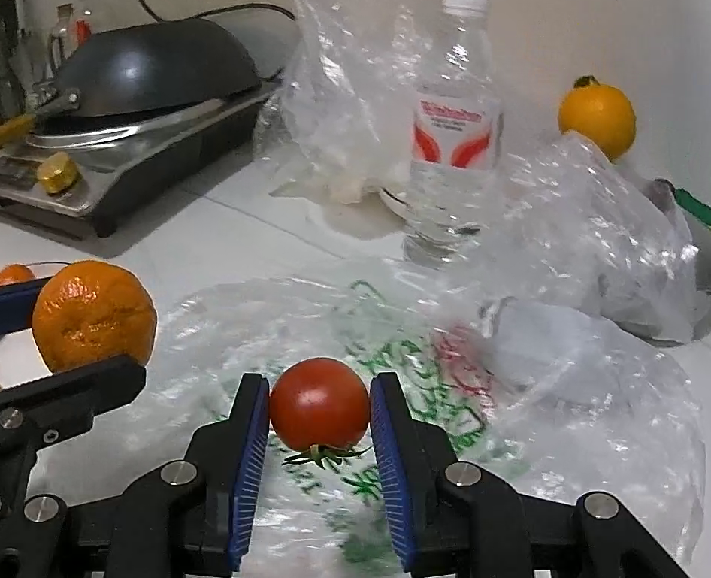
- I want to know how far the spot at (x=77, y=358) is from the camera. No need to be exact.
- roughly 125 mm
- From this vantage point, how far off is the spot at (x=530, y=207)? No need to be exact.
- roughly 256 mm
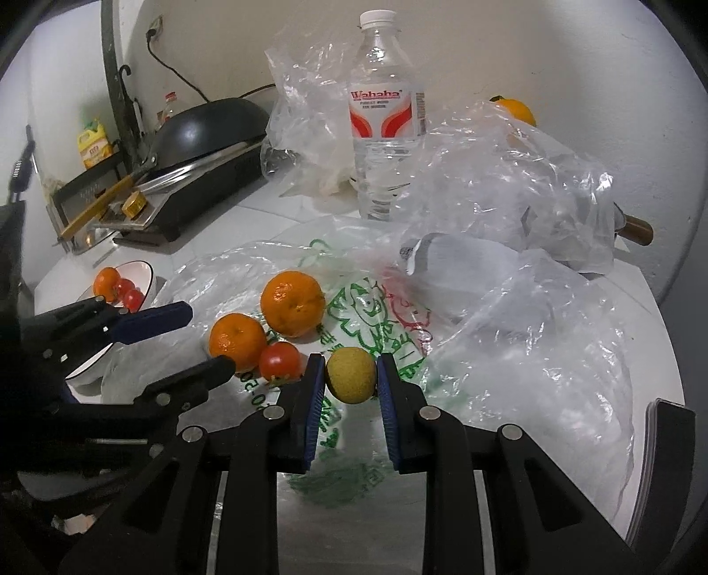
- I want to know how far the spot at (x=457, y=236) is from the camera. No need to be exact.
- roughly 142 mm
- From this vantage point, how far off is the spot at (x=541, y=427)? No need to be exact.
- roughly 96 mm
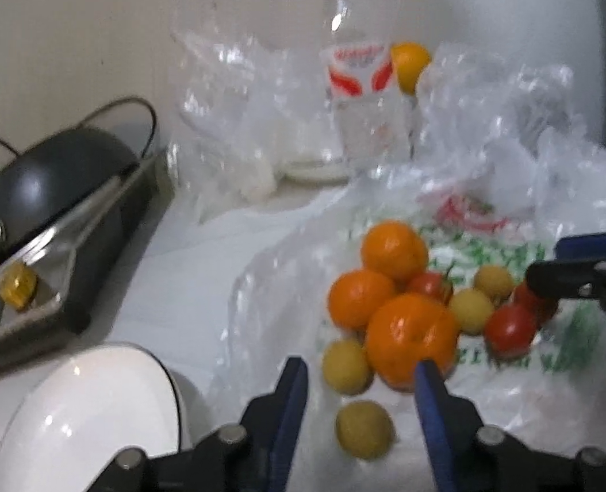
- I want to know how far the spot at (x=424, y=188) is from the camera. No need to be exact.
- roughly 228 mm
- From this vantage point, how far off is the spot at (x=597, y=204)? No need to be exact.
- roughly 195 mm
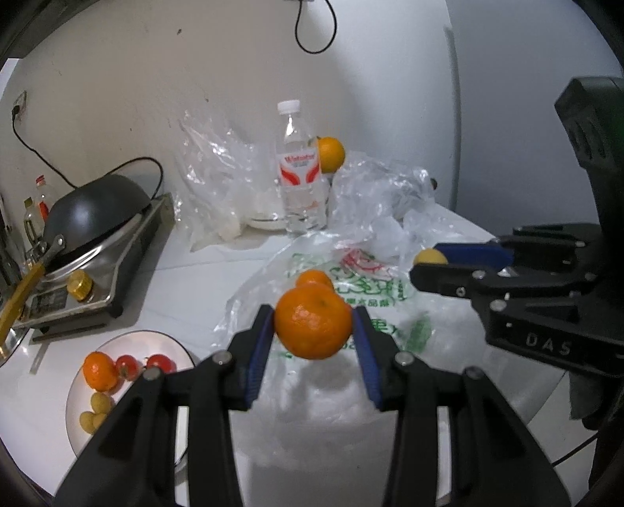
- I want to know how far the spot at (x=444, y=88) is from the camera. No need to be exact.
- roughly 617 mm
- From this vantage point, how far off is the spot at (x=324, y=316)? No need to be exact.
- roughly 108 mm
